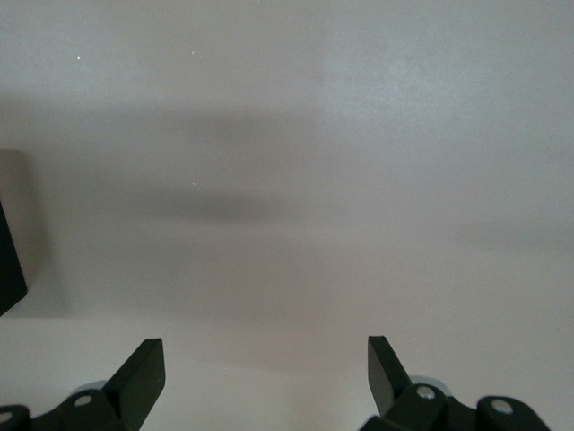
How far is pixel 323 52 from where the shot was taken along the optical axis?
0.387 metres

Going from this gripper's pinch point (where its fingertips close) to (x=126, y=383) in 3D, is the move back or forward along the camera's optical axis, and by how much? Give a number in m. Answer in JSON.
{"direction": "back", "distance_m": 0.049}

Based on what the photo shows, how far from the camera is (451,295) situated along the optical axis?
1.533 feet

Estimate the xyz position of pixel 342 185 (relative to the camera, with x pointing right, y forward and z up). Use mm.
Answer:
(66, 432, 39)

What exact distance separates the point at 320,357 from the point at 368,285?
13.5 centimetres

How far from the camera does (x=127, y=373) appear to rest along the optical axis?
0.391 feet

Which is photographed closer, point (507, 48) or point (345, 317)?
point (507, 48)

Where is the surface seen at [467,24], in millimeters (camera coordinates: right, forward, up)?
(192, 369, 206)

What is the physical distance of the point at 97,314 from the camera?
1.692 ft

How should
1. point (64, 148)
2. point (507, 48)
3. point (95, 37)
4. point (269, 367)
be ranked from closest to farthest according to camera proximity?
point (507, 48)
point (95, 37)
point (64, 148)
point (269, 367)

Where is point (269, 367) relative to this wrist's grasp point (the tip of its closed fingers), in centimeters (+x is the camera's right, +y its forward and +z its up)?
(-1.9, 35.9, -16.8)

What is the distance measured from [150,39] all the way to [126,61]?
0.128ft

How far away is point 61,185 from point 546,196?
61.8 cm

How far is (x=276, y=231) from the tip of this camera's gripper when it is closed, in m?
0.295

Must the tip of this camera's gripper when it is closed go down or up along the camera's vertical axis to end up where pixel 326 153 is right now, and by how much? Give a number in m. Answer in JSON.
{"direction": "up", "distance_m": 0.136}

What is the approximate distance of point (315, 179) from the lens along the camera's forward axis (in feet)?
1.417

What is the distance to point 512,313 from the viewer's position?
46.9 cm

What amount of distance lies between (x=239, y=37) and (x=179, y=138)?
0.138 meters

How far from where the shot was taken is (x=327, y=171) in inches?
16.85

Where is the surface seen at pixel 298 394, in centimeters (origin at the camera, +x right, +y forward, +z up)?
(1.4, 53.4, -27.5)

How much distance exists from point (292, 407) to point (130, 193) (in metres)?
0.403

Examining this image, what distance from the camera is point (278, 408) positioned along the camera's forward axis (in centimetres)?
54.4

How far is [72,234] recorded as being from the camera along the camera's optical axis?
479 millimetres

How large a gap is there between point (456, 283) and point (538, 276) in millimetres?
104

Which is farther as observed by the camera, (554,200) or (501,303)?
(501,303)

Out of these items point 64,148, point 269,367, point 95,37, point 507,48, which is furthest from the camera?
point 269,367
